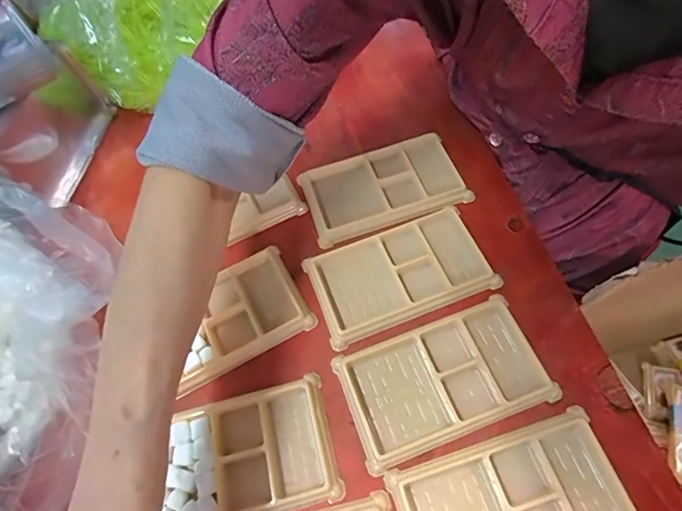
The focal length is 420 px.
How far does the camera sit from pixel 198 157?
224 mm

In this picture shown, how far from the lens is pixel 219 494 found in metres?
0.264

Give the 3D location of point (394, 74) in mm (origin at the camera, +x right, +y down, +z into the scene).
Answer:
(56, -189, 438)

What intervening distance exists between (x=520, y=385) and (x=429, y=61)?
0.342 meters

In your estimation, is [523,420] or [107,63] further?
[107,63]

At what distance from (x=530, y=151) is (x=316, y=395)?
269 millimetres

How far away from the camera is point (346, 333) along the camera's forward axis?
0.307 m

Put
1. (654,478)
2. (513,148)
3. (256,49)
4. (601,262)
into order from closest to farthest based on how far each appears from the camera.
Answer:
(256,49) < (654,478) < (513,148) < (601,262)

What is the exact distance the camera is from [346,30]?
0.233 metres

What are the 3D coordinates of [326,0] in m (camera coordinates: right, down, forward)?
(-0.008, -0.128, 0.210)

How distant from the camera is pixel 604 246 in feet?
1.295

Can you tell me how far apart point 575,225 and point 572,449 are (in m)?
0.199

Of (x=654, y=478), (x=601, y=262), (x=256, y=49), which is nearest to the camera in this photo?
(x=256, y=49)

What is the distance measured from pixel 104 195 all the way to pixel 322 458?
31.6cm

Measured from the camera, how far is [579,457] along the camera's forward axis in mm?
267

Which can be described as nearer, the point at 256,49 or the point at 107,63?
the point at 256,49

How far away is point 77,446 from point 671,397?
0.723 m

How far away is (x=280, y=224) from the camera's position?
0.366m

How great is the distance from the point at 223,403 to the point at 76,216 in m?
0.196

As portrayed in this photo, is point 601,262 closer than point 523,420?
No

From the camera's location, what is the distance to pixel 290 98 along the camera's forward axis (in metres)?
0.238

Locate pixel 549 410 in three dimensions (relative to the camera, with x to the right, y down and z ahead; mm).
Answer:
(140, 104, 281)

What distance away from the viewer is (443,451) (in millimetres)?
274
